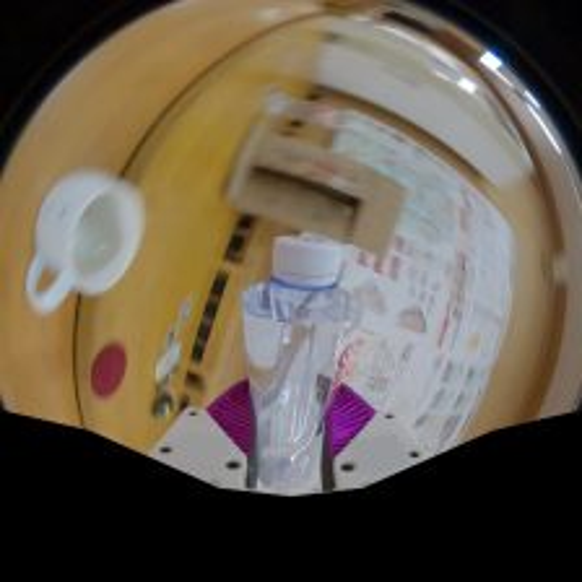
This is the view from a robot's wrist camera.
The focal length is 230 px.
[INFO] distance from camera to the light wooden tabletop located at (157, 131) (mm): 185
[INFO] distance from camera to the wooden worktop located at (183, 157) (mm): 237
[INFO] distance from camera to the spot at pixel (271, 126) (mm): 508
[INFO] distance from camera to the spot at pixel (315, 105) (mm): 472
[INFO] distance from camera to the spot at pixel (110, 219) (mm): 145
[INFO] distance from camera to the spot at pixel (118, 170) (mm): 175
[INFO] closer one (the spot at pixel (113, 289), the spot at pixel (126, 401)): spot at pixel (113, 289)
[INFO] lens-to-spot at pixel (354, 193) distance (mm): 491
